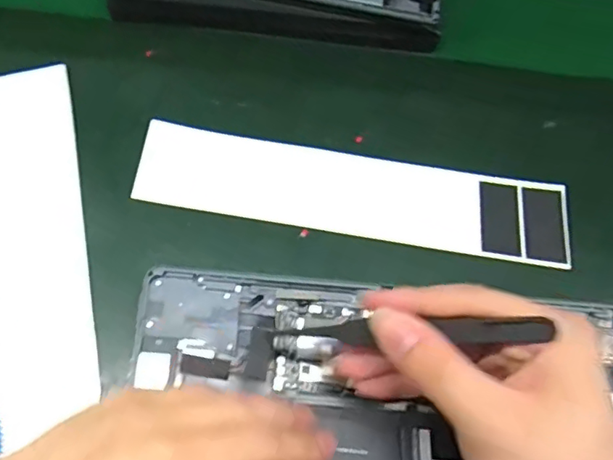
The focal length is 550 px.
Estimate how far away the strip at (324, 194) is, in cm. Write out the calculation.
Edges: (138, 160), (569, 228)
Physical span: about 27.5 cm
Span in pixels = sqrt((569 - 138)^2 + (228 - 160)^2) = 436 px
Distance = focal length * physical span / span in pixels = 550 * 27.5 / 436 = 34.7 cm
